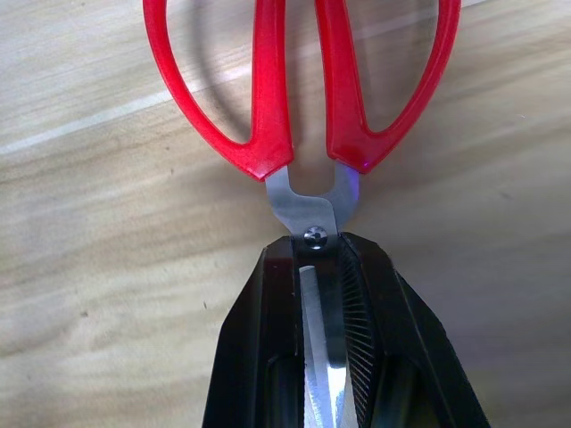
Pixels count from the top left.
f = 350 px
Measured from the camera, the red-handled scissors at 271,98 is 10.0 centimetres away.
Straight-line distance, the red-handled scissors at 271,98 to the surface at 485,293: 8.4 centimetres.
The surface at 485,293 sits 10.2 centimetres from the camera.
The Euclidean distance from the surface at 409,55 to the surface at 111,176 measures 11.1 centimetres.
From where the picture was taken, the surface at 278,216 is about 10.0 centimetres away.
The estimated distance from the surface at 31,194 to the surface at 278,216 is 9.8 centimetres.
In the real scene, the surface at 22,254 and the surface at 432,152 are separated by 14.8 centimetres, point to point.
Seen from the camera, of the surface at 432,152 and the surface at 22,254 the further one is the surface at 22,254.
